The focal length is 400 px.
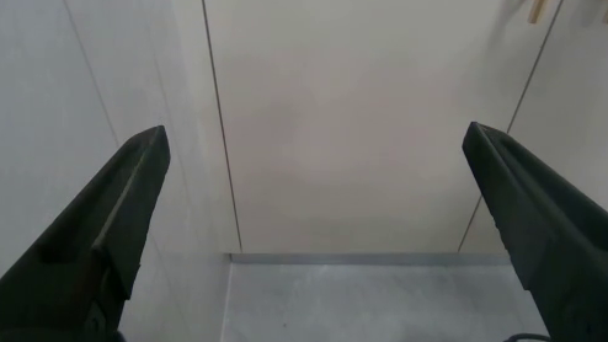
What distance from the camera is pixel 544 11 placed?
0.443m

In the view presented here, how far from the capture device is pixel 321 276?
0.811 meters

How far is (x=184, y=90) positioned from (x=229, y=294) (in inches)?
18.19

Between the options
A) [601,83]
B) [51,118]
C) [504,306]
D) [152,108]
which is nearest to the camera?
[51,118]

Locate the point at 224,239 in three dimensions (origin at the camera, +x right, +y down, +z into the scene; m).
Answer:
(-0.136, 0.116, 0.684)

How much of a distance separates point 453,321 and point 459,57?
508 mm

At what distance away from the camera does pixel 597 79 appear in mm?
504

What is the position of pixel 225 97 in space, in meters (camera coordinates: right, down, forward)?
(-0.097, -0.091, 0.490)

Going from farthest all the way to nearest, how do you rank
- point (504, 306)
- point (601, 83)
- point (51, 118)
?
point (504, 306), point (601, 83), point (51, 118)

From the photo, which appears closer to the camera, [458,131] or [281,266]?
[458,131]

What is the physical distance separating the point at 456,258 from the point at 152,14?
2.399ft

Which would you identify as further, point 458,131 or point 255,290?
point 255,290

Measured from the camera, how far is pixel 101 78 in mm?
254

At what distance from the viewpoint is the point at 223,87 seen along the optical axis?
0.480 m

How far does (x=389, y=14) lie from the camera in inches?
16.98

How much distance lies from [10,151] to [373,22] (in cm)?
37.0

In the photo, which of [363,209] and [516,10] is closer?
[516,10]

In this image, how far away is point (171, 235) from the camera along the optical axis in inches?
16.53

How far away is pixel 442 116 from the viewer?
0.530 metres

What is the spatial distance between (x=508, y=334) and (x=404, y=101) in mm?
507

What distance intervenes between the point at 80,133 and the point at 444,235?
2.052ft

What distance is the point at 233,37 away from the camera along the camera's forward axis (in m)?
0.436

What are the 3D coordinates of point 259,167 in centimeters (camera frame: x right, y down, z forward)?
(-6.5, -0.5, 57.4)
